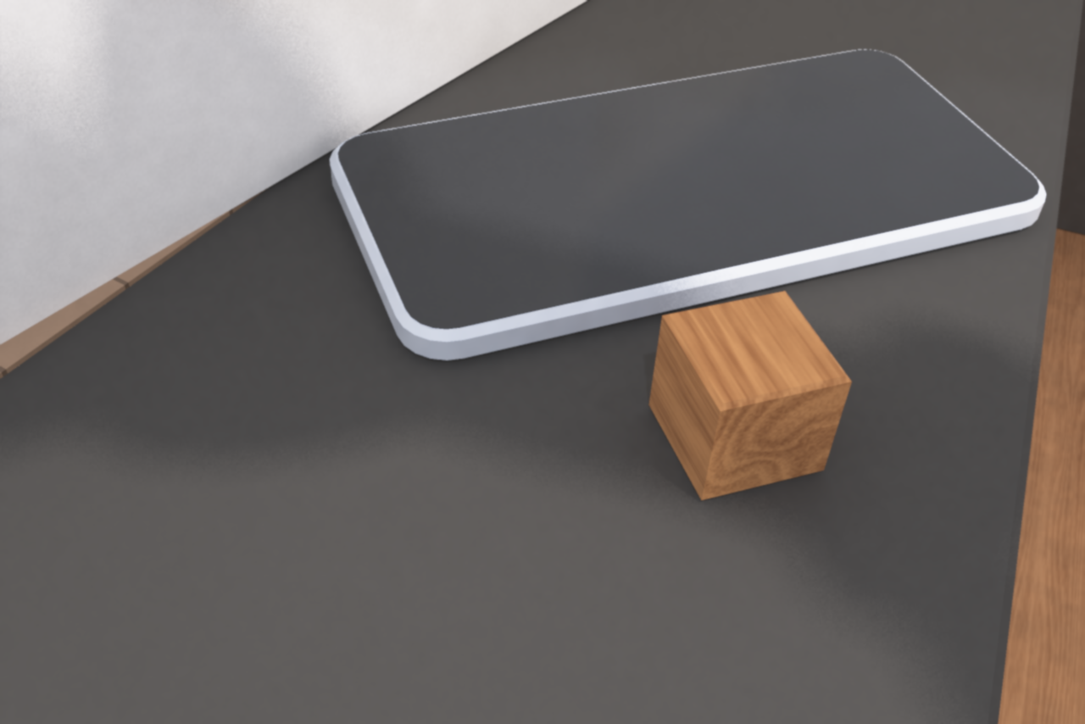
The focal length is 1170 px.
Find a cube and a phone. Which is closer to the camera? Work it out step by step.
Cube: at (746, 393), depth ≈ 19.7 cm
Phone: at (665, 197), depth ≈ 26.5 cm
Compare the depths: 19.7 < 26.5
Closer: cube
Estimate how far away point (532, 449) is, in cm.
21.9
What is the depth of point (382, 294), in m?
0.244
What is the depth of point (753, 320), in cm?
21.0
